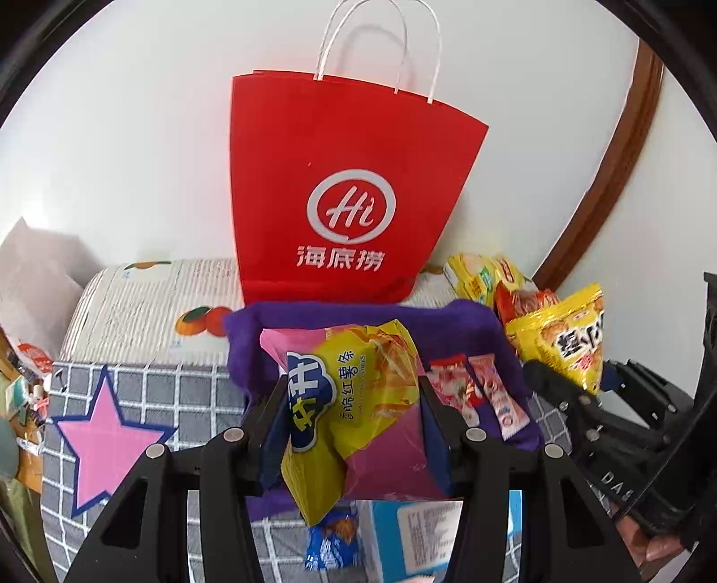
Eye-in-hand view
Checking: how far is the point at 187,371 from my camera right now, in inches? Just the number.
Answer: 10.1
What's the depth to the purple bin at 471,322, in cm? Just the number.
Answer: 36.8
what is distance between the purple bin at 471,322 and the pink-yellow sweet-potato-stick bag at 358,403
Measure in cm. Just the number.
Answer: 31.2
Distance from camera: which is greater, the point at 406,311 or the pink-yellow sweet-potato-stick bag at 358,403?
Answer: point at 406,311
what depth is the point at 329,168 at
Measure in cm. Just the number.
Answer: 21.0
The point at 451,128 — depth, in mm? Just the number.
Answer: 192
